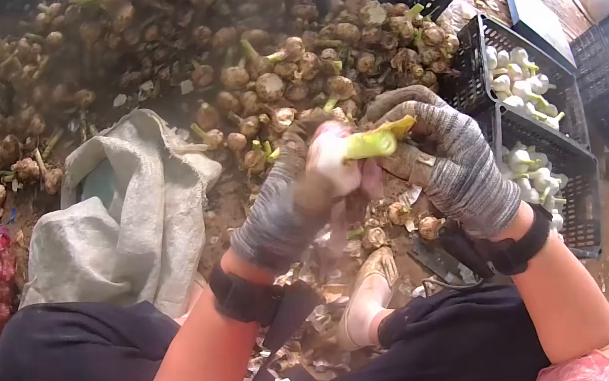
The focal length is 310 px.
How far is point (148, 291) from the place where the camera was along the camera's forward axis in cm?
47.4

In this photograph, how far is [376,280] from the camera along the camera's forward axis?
58.3 centimetres

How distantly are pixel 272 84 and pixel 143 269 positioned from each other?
42.7 centimetres

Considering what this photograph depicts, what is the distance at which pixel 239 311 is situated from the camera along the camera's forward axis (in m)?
0.251

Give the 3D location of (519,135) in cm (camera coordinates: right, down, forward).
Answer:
(53.1, -15.3, 64.2)

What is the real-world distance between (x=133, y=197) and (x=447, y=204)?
48.4 centimetres

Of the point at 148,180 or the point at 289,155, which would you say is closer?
the point at 289,155

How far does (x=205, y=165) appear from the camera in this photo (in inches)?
22.79

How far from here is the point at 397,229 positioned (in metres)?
0.674

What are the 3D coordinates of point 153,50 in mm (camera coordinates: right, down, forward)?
(-355, -331, 615)

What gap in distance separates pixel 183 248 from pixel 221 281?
11.45 inches

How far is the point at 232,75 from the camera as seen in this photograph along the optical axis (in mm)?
616

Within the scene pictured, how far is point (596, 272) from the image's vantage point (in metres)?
0.789

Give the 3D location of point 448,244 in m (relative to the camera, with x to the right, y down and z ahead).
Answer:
(0.133, 0.048, 0.266)

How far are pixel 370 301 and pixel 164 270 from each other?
38.0 centimetres

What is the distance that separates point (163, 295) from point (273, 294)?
12.52 inches

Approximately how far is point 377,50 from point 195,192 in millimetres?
504

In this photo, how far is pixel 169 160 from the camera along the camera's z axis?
0.612 meters

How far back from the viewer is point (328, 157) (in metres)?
0.229
